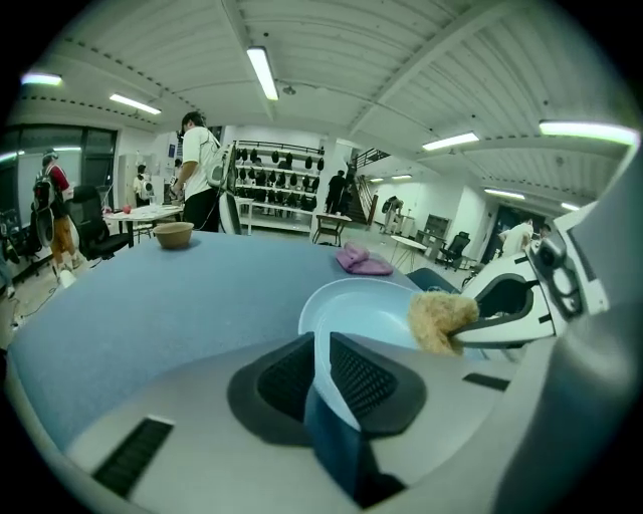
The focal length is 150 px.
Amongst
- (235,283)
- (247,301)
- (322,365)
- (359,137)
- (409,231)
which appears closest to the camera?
(322,365)

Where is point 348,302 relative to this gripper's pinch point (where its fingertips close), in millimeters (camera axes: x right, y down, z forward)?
(36, 21, 128)

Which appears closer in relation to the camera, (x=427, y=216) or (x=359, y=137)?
(x=359, y=137)

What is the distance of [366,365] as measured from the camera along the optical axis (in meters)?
0.072

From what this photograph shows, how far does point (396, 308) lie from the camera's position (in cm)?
24.2

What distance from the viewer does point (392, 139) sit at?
2.919m

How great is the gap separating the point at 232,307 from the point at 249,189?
11.127 feet

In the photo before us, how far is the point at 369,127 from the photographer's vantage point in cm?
274.2

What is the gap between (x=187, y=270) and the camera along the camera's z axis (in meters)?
0.242

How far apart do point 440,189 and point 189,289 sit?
17.403ft

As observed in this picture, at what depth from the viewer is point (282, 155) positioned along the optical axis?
274.1cm

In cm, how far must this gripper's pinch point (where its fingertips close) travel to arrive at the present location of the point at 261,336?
10.8

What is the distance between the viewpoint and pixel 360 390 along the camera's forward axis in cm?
7.1

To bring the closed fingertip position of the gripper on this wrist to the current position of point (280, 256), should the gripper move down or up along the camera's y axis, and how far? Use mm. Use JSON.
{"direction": "up", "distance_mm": 55}

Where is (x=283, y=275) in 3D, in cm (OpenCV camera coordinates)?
(-7.7, 3.9, 30.7)

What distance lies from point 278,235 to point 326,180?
160.0 cm

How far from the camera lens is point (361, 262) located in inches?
15.89

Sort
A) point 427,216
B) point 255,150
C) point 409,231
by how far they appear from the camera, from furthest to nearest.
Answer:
point 409,231 > point 427,216 > point 255,150

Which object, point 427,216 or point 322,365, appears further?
point 427,216

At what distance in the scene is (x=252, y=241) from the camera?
1.475 feet

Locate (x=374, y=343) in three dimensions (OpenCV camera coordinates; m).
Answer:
(0.032, 0.053, 0.082)

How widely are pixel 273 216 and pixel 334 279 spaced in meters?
3.963

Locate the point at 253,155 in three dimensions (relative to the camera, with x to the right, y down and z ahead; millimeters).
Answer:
(-1382, -2096, 2608)

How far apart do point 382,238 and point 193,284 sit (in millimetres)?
4811

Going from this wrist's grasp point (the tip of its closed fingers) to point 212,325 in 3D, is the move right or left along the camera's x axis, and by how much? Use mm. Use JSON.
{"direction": "left", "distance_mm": 146}

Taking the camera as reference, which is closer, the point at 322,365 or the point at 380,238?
the point at 322,365

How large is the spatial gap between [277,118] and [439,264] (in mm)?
5493
